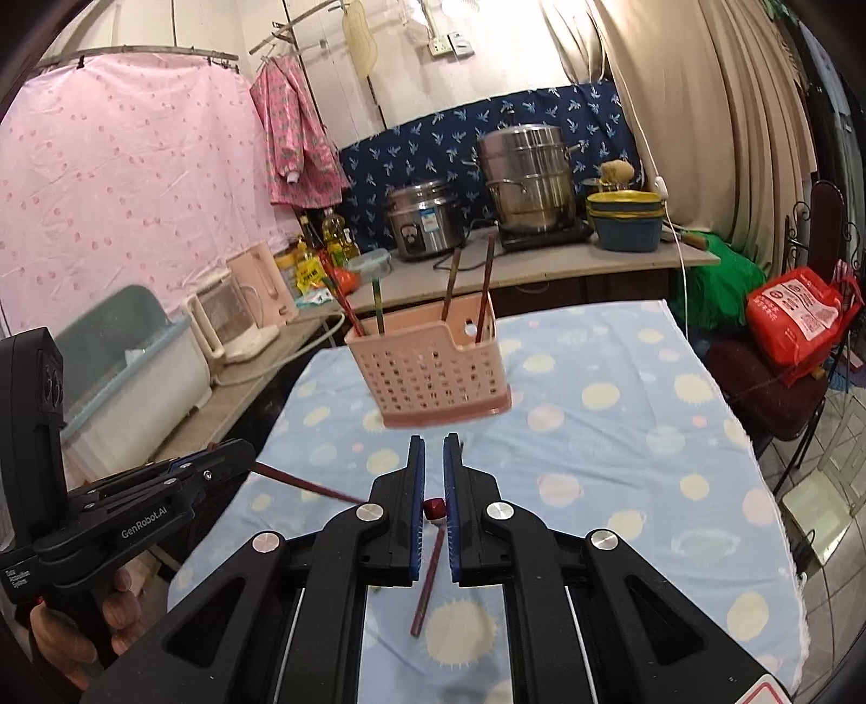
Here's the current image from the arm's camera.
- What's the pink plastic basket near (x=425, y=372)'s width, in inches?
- about 7.1 inches
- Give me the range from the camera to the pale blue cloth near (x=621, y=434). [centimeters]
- about 34.0 centimeters
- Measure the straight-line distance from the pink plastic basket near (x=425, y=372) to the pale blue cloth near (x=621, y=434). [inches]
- about 9.8 inches
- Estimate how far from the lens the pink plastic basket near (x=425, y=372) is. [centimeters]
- about 41.8 centimeters
